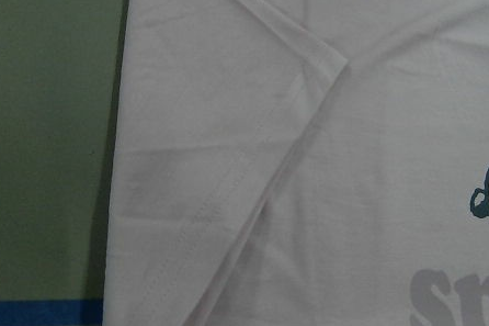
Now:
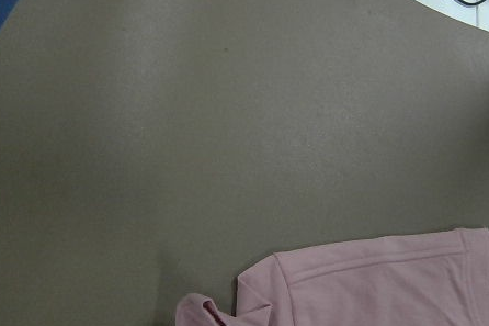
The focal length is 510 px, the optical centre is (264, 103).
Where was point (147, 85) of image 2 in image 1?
out of view
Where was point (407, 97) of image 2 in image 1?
out of view
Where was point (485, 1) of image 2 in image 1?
out of view
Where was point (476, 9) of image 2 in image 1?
out of view
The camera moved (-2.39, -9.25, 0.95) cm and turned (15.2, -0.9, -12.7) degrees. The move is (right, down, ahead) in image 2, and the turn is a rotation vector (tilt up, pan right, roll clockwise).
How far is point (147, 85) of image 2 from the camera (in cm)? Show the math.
Match in image 1: out of view, so can't triangulate
Depth by eye ≈ 28.4 cm
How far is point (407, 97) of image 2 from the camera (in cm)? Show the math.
Match in image 1: out of view, so can't triangulate
Depth by eye ≈ 35.9 cm
